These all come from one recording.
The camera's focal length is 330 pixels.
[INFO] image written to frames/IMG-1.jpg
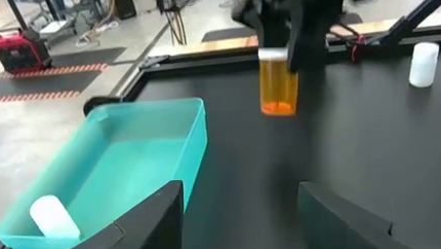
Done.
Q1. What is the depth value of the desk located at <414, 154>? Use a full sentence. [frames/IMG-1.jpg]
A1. The photo places the desk located at <414, 154> at a depth of 40.8 cm.

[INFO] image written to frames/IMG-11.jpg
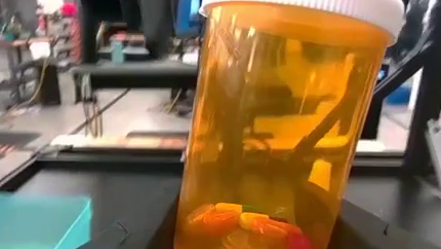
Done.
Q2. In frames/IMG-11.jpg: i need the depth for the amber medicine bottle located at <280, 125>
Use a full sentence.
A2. From where the picture was taken, the amber medicine bottle located at <280, 125> is about 6.8 cm away.

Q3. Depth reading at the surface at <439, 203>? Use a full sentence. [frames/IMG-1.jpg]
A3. From the lens, the surface at <439, 203> is about 34.6 cm away.

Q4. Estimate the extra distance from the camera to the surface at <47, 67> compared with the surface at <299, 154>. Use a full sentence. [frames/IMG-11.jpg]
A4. Compared with the surface at <299, 154>, the surface at <47, 67> is farther from the lens by 382.2 cm.

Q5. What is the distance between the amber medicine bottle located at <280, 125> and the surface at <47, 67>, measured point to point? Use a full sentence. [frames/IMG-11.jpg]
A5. Between the amber medicine bottle located at <280, 125> and the surface at <47, 67>, the distance is 439.5 cm.

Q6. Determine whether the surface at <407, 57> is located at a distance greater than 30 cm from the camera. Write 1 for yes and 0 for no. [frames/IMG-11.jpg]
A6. 1

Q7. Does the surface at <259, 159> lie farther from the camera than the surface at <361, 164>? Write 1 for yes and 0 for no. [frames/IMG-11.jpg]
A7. 0

